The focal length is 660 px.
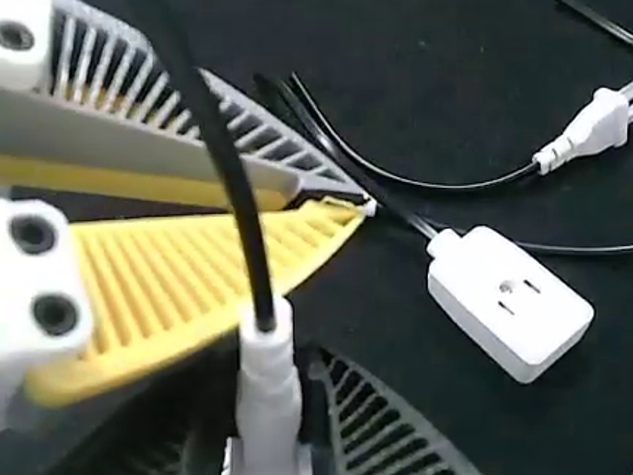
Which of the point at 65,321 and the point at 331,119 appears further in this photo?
the point at 331,119

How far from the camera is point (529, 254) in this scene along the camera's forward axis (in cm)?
24.7

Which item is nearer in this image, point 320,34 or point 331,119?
point 331,119

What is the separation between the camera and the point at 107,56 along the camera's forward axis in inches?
4.42

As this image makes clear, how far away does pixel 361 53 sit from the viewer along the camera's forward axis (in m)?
0.310

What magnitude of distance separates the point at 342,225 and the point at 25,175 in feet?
0.184

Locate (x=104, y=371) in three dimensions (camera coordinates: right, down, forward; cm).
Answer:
(-2.8, 1.8, 8.7)

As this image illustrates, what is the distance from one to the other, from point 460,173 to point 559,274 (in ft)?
0.184

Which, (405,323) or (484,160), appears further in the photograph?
(484,160)

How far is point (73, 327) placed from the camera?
0.273 ft

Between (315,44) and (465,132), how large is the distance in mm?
85

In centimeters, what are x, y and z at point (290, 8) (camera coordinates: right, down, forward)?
(-1.3, -11.1, 32.9)

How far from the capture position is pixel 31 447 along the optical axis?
0.741 ft

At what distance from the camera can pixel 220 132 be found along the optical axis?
0.254ft

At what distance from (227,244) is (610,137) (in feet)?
0.667

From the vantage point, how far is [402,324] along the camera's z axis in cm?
23.6

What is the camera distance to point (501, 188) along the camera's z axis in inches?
10.40

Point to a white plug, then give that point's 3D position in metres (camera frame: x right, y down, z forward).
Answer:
(268, 437), at (-0.008, 0.034, 0.111)
